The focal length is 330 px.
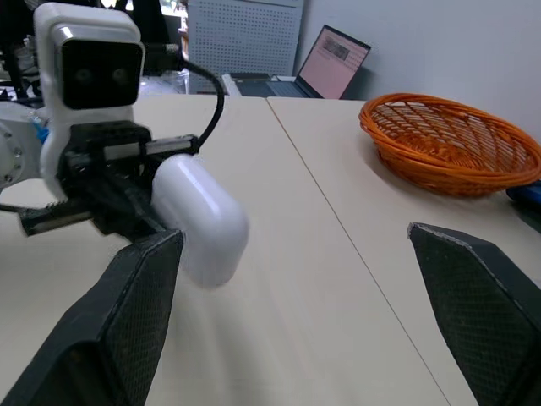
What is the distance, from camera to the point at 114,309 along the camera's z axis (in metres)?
0.061

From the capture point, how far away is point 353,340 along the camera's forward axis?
0.292 m

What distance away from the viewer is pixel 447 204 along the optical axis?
48.0 centimetres

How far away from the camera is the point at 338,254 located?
1.224ft

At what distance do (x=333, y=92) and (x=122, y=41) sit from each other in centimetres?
91.2

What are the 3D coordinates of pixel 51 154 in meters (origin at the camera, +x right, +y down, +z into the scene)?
(-0.128, -0.029, 0.189)

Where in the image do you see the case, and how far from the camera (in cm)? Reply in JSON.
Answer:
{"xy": [199, 220], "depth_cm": 11.8}

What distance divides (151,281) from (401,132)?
62.1 cm

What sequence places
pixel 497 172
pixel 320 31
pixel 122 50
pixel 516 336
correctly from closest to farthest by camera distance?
1. pixel 516 336
2. pixel 122 50
3. pixel 497 172
4. pixel 320 31

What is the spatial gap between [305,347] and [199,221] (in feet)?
0.678

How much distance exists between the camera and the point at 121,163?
193mm

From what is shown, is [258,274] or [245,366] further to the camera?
[258,274]

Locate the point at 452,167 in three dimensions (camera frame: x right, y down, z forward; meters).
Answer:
(0.234, -0.047, 0.424)

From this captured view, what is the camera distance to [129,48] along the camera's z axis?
0.175m

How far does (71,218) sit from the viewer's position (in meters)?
0.180

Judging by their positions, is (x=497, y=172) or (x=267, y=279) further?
(x=497, y=172)

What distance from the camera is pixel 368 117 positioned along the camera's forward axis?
0.533 metres

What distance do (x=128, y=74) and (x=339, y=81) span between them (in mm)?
913
